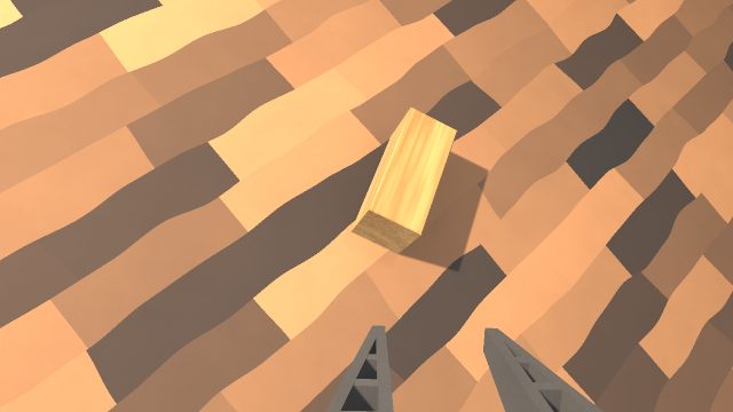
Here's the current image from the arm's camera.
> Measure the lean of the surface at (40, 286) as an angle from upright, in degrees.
Roughly 90 deg
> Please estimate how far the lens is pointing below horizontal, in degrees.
Roughly 63 deg
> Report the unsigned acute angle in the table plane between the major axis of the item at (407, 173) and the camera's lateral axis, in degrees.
Roughly 69 deg
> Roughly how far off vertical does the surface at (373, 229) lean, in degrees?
Roughly 0 deg
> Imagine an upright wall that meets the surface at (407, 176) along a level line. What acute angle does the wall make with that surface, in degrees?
Roughly 90 deg
